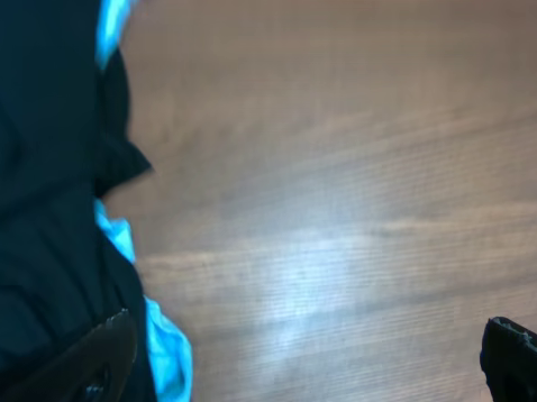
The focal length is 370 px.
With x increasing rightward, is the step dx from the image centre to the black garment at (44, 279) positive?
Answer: no
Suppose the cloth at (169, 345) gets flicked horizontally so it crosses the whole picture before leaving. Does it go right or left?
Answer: right
